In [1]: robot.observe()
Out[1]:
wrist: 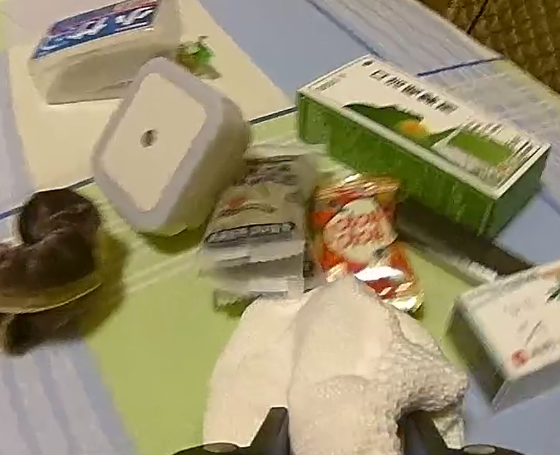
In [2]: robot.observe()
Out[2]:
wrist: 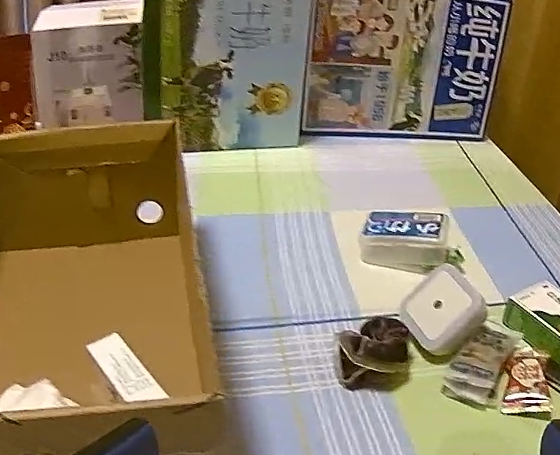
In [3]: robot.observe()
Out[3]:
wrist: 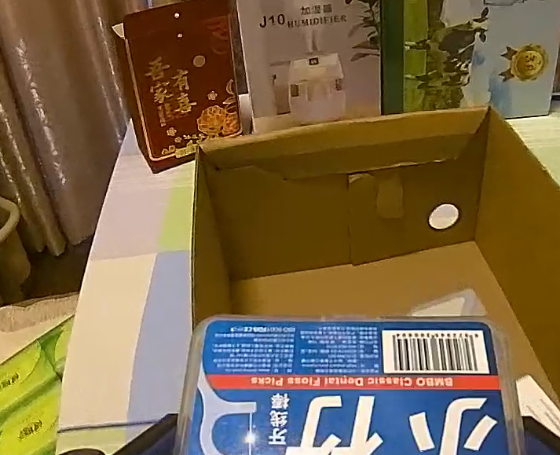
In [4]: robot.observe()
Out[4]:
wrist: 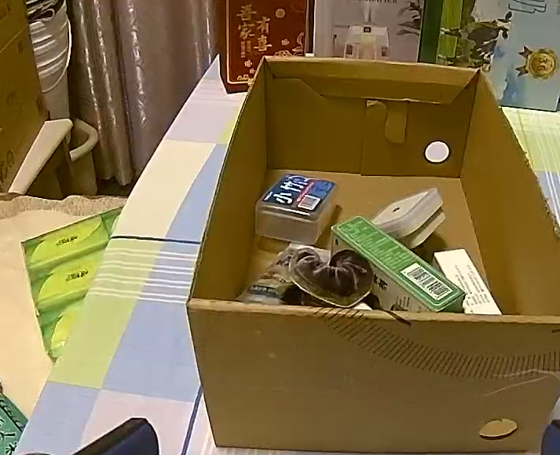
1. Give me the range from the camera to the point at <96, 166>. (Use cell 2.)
About 53.5 cm from the camera.
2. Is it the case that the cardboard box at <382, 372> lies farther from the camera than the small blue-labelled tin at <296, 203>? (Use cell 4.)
no
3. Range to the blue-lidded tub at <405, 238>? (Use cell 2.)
It's 55.6 cm away.
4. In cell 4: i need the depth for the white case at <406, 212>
It's 47.5 cm away.
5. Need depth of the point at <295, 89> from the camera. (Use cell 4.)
Somewhere near 56.2 cm.
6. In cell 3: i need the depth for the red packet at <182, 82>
The red packet at <182, 82> sits about 56.6 cm away.
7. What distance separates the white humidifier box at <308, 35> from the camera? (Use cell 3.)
I'd say 54.2 cm.
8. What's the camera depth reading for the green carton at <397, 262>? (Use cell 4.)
41.8 cm or so.
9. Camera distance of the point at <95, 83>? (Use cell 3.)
The depth is 152.9 cm.
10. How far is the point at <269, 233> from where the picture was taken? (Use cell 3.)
The depth is 44.4 cm.
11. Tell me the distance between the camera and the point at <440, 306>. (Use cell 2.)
47.7 cm from the camera.
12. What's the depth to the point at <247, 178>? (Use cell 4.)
It's roughly 48.9 cm from the lens.
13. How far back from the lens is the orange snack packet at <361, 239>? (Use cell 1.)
The orange snack packet at <361, 239> sits about 23.4 cm away.
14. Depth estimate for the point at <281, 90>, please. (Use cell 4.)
Close to 56.5 cm.
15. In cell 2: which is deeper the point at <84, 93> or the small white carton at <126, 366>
The point at <84, 93> sits farther back.
